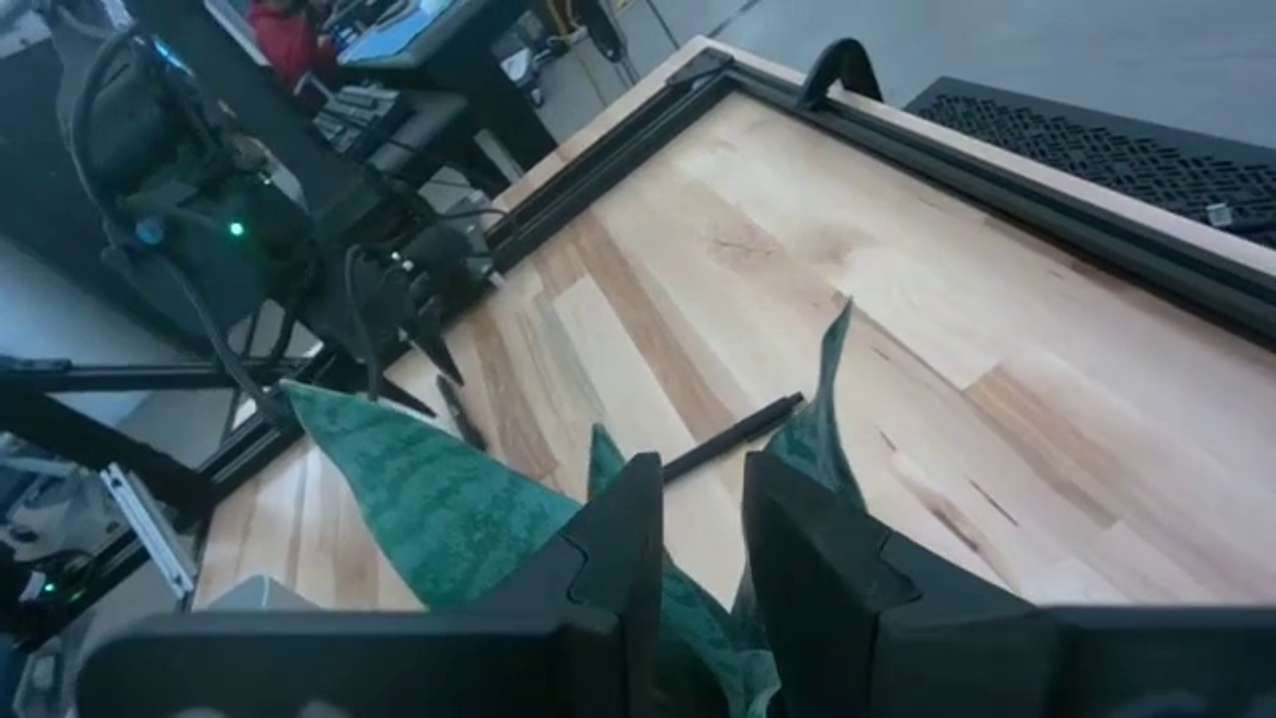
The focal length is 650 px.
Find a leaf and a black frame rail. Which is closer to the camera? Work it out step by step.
Leaf: at (463, 517), depth ≈ 16.8 cm
Black frame rail: at (1207, 282), depth ≈ 29.2 cm
Compare the depths: 16.8 < 29.2
Closer: leaf
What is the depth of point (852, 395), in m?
0.369
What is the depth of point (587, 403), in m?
0.489
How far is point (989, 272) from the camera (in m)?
0.369
